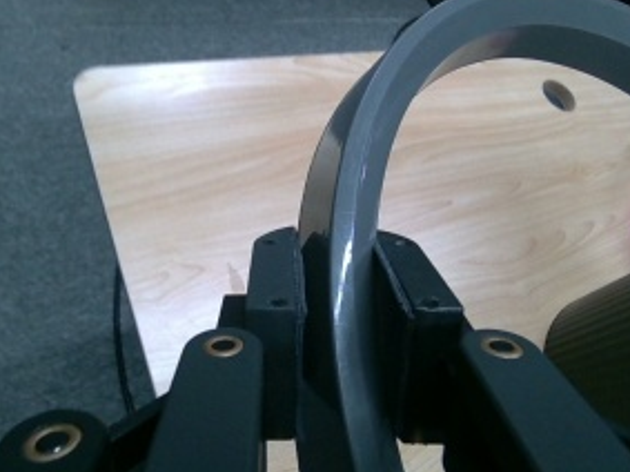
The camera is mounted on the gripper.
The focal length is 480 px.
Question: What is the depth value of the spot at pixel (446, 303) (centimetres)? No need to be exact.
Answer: 8cm

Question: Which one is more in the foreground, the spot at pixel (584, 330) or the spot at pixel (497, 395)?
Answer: The spot at pixel (497, 395)

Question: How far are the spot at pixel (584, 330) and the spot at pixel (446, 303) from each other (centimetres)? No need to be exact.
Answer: 38cm

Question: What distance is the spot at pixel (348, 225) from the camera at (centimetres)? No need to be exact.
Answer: 9cm

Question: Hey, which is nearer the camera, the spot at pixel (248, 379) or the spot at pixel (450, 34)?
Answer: The spot at pixel (248, 379)

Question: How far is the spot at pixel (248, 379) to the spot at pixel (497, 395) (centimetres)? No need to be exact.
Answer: 3cm

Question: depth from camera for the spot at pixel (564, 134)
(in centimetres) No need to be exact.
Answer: 58cm

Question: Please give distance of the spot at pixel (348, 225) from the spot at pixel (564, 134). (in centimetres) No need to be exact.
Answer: 58cm

